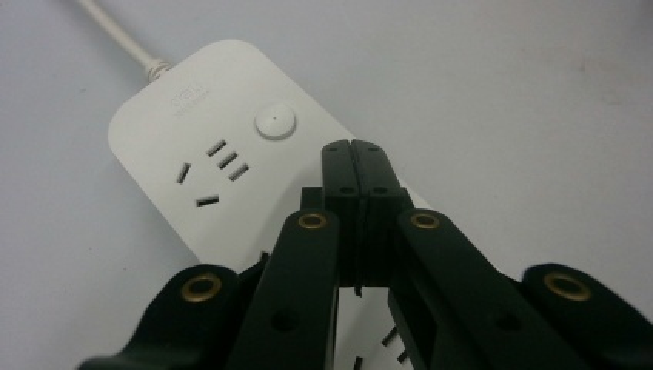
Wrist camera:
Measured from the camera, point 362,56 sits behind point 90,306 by 4 centimeters.
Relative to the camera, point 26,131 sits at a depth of 16 centimeters.
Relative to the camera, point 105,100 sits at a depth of 16 centimeters.
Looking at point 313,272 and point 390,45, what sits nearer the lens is point 313,272.
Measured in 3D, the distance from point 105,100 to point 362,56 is 13 centimeters.
